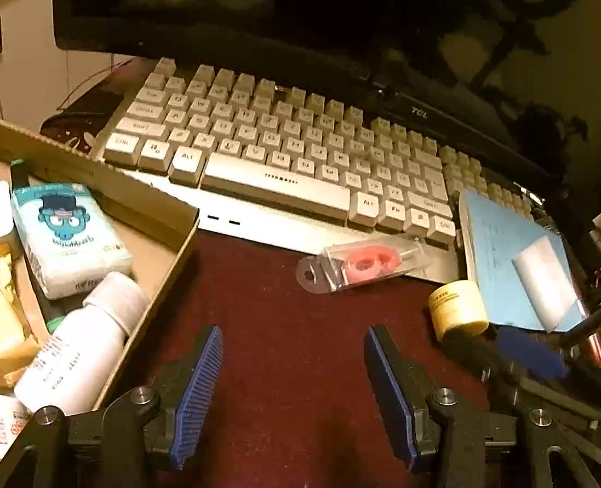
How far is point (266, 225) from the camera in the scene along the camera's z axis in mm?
227

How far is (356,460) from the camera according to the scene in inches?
6.00

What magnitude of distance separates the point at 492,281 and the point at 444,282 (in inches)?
1.61

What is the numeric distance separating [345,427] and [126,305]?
129mm

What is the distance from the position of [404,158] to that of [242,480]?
27.6cm

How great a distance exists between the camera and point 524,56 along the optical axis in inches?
8.72

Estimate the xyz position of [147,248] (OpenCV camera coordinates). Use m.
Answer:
(-0.094, 0.002, 0.191)

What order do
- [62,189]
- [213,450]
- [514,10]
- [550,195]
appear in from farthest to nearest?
[550,195] → [514,10] → [62,189] → [213,450]

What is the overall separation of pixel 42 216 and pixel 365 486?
0.222 meters

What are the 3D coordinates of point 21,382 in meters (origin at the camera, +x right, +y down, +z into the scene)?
(-0.113, 0.055, 0.093)

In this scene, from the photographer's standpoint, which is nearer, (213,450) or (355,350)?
(213,450)

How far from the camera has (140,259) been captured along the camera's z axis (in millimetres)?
185

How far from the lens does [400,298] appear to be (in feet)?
0.769

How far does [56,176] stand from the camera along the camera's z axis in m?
0.184

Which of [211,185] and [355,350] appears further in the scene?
[211,185]

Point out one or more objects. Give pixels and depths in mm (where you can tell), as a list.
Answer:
- cardboard tray (165, 271)
- yellow jar (458, 310): 203 mm
- white bottle (83, 348): 113 mm
- blue tissue pack (69, 239): 141 mm
- dark monitor (297, 4): 216 mm
- white keyboard (297, 156): 249 mm

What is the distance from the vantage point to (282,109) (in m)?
0.263

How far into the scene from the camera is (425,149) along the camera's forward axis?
0.312 meters
